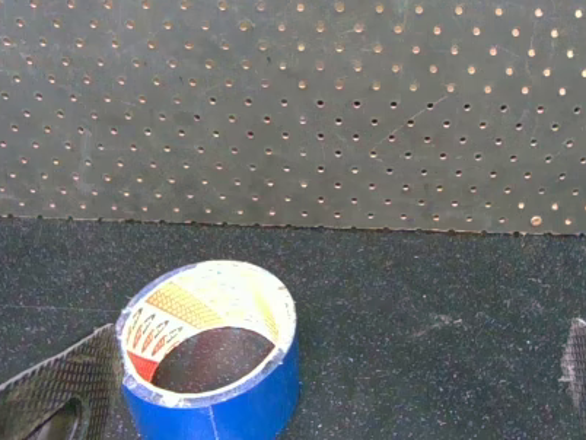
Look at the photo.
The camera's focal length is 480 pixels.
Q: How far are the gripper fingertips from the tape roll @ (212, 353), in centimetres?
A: About 20.7 cm
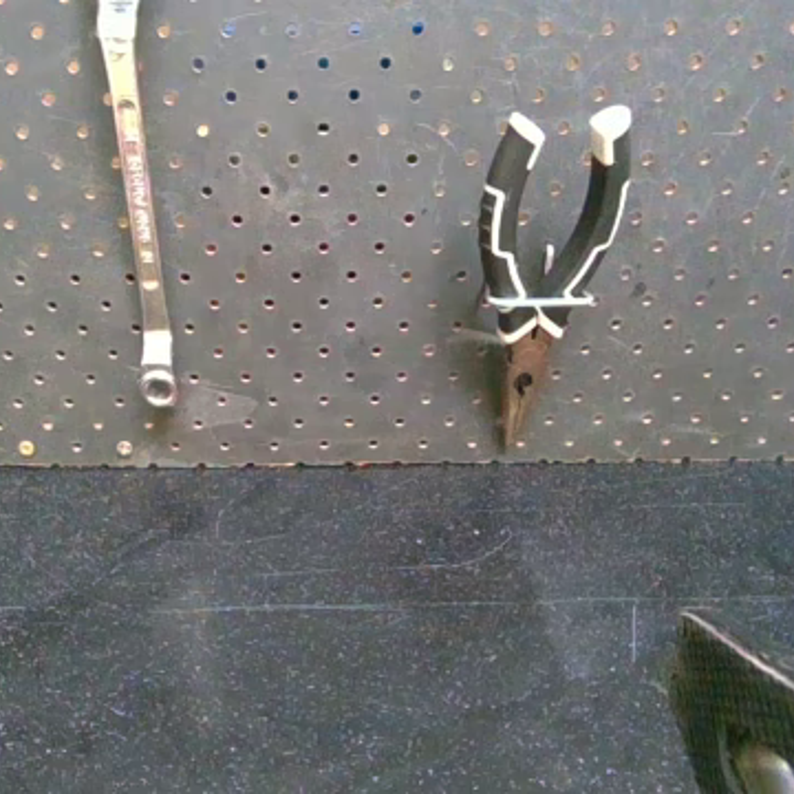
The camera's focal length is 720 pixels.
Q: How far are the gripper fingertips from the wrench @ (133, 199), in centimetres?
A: About 25.6 cm
